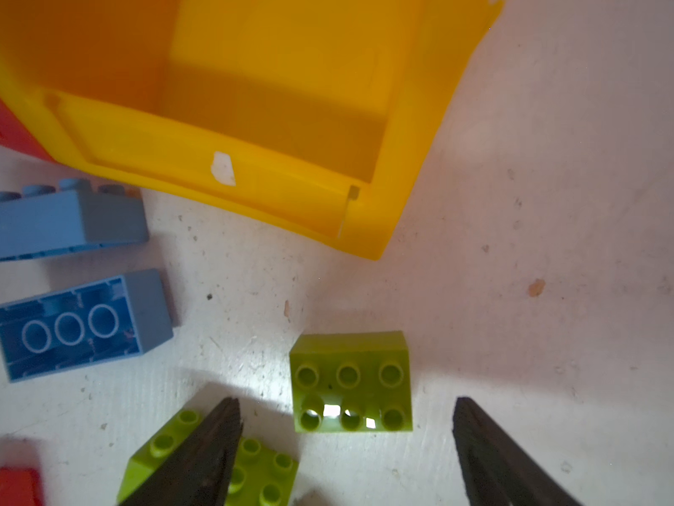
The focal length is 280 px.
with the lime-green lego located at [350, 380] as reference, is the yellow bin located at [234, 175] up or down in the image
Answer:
up
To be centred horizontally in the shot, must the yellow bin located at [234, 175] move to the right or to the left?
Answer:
right
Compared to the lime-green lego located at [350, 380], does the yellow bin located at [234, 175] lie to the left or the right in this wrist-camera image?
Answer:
left
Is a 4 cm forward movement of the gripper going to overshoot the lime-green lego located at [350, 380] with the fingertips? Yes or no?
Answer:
yes
